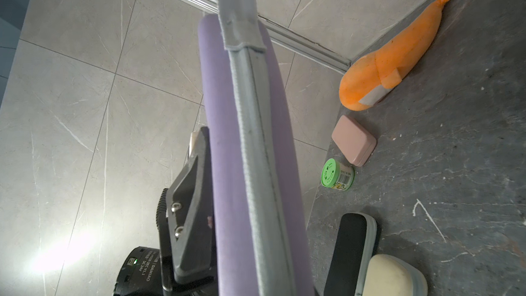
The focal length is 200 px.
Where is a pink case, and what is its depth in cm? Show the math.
Location: (356, 142)
Opposite edges: (342, 152), (363, 127)
Size in pixels = √((363 − 342)² + (152 − 127)²) = 33 px
Actual size ≈ 7.2 cm
Depth = focal length × actual size / size in pixels = 200 × 7.2 / 33 = 43.6 cm
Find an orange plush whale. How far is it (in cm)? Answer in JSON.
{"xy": [378, 71], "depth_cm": 39.0}
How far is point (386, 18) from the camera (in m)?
0.492
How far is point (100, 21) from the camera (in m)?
0.593
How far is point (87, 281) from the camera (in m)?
0.623
